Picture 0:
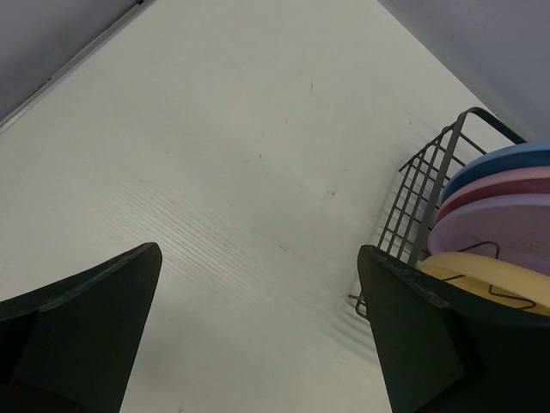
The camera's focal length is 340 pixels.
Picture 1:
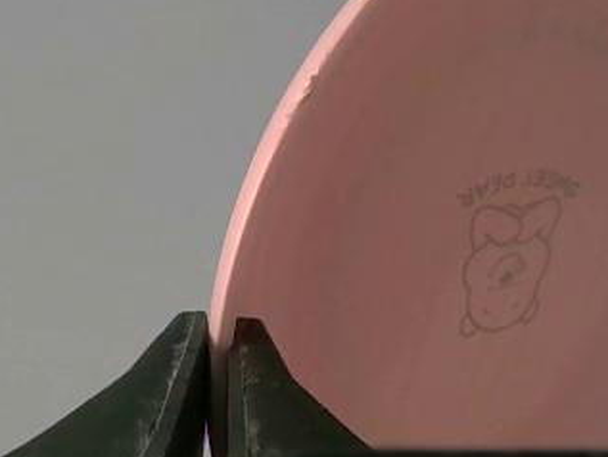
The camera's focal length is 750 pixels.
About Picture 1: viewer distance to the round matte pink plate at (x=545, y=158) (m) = 0.199
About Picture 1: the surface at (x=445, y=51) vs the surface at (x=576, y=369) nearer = surface at (x=445, y=51)
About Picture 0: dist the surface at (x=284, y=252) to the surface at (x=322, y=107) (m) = 0.184
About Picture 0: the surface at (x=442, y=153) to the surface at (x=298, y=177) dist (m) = 0.215
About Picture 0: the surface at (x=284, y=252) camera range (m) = 0.357
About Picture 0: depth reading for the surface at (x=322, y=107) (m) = 0.407
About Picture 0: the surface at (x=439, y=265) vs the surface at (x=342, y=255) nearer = surface at (x=439, y=265)
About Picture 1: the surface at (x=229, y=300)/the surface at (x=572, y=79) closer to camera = surface at (x=229, y=300)
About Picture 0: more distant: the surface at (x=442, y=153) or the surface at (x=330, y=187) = surface at (x=442, y=153)
